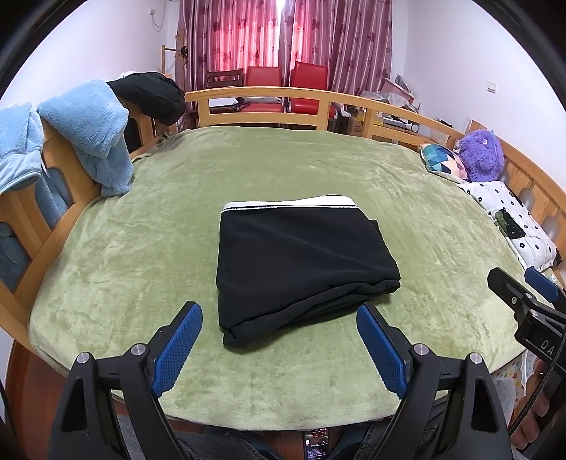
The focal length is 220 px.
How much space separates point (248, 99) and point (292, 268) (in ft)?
6.229

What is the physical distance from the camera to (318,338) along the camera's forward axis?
1.033 ft

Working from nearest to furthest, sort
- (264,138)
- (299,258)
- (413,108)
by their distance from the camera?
(299,258)
(264,138)
(413,108)

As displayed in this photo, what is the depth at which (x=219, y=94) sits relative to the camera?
0.916 metres

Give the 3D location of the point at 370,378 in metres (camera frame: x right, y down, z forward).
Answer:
(0.137, 0.199, 0.264)

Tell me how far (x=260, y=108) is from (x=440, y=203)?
5.153 ft

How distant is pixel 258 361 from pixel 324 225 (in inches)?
10.57

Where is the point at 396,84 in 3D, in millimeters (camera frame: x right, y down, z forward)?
(1171, -1612, 1501)

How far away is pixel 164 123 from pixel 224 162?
39.2 cm

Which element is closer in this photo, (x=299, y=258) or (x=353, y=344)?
(x=353, y=344)

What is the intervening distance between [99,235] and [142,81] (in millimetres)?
631

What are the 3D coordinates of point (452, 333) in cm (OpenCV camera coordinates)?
(34.2, 17.4, 30.2)

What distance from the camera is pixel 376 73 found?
1.712m

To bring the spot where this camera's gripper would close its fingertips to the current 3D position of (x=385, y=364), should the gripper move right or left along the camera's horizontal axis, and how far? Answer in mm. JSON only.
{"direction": "right", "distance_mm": 47}

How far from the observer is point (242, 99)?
1664 millimetres

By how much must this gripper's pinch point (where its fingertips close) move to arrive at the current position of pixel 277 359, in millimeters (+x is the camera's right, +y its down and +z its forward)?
(-2, 131, 157)

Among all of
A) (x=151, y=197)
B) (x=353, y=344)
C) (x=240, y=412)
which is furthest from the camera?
(x=151, y=197)

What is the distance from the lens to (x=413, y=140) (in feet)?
3.445

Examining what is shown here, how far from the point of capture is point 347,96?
911mm

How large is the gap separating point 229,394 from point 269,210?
334mm

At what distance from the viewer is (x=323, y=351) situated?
299 mm

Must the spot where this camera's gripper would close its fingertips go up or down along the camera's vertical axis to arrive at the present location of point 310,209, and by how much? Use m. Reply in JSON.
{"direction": "up", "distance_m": 0.107}

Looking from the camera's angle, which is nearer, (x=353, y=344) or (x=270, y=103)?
(x=353, y=344)

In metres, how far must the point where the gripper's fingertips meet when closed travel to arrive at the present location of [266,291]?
0.186

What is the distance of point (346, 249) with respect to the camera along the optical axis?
1.257 feet

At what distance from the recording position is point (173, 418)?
20.8 cm

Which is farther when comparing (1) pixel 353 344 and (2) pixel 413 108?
(2) pixel 413 108
